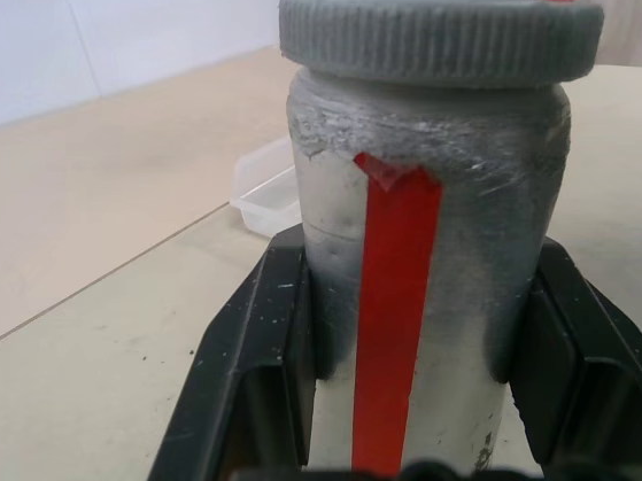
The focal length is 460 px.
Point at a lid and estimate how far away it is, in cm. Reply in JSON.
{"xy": [541, 41], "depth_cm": 5.4}
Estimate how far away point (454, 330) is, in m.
0.067
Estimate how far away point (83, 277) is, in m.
0.269
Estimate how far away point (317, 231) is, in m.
0.068
